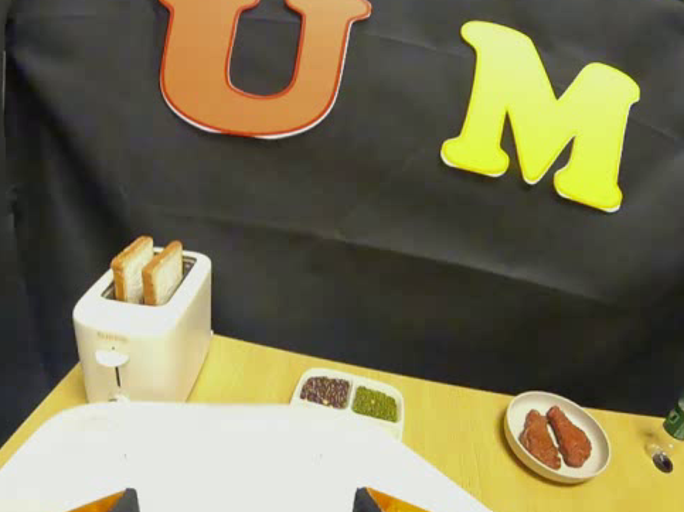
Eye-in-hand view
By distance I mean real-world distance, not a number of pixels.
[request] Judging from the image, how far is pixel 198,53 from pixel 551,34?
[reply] 0.552m
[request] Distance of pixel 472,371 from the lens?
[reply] 0.778m
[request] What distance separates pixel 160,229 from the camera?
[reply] 0.667m
